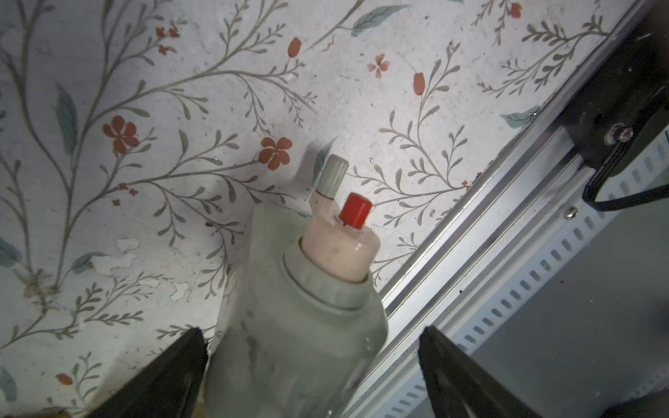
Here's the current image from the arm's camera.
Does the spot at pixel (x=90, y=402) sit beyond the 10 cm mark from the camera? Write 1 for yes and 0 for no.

1

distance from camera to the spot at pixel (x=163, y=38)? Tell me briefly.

Approximately 10.5 cm.

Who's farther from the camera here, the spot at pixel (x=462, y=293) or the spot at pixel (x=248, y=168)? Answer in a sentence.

The spot at pixel (x=462, y=293) lies farther out.

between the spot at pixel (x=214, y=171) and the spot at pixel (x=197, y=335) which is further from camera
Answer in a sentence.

The spot at pixel (x=214, y=171) lies farther out.

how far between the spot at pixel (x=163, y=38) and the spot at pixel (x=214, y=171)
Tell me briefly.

5.9 cm or so.

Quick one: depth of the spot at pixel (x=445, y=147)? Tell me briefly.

Estimated at 14.8 cm.

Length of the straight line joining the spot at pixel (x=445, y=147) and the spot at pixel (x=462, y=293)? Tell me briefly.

Approximately 12.4 cm.

